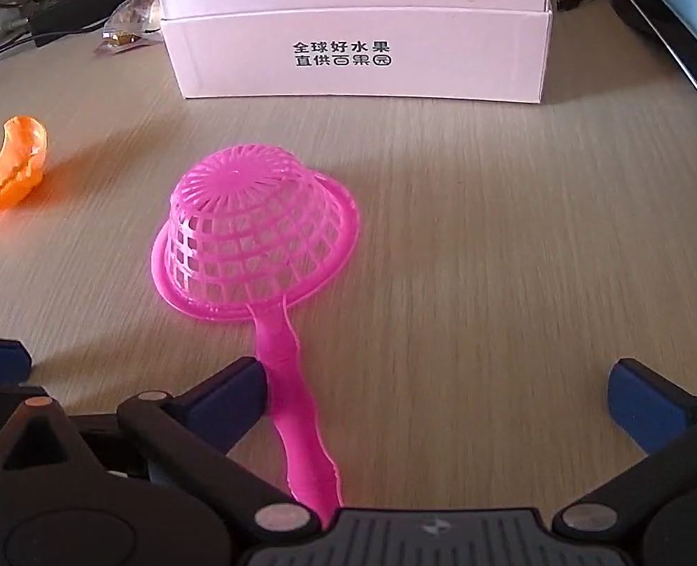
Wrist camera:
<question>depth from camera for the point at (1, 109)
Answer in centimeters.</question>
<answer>31.1</answer>
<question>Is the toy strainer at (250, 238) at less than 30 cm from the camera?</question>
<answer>yes</answer>
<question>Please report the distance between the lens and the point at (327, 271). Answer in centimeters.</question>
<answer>17.7</answer>
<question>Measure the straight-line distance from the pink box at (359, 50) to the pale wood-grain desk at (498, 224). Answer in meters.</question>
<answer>0.109</answer>
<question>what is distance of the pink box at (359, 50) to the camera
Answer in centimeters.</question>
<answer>22.5</answer>
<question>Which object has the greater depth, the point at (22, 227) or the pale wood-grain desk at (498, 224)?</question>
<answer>point at (22, 227)</answer>
